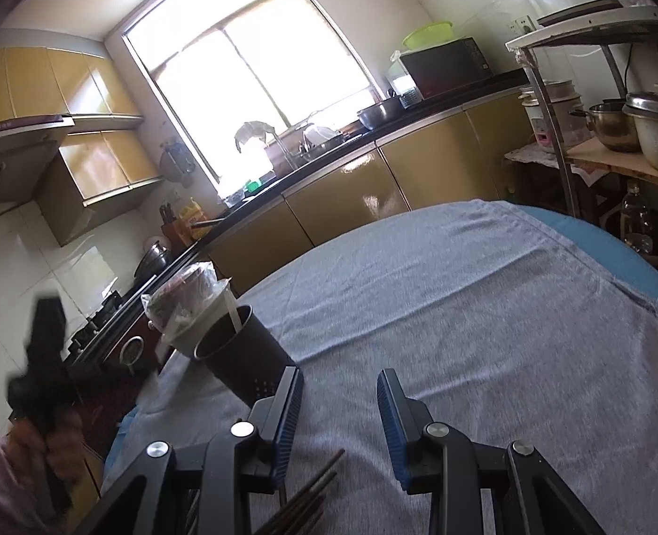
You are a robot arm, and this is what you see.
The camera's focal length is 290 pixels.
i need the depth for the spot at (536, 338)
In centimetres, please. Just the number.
18.4

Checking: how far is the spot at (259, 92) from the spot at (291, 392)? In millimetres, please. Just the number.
1838

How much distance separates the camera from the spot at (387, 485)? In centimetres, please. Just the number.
15.4

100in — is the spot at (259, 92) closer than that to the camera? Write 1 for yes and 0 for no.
1

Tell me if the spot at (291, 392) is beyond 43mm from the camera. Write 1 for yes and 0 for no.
1

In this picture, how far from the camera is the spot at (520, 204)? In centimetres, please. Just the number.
109.4

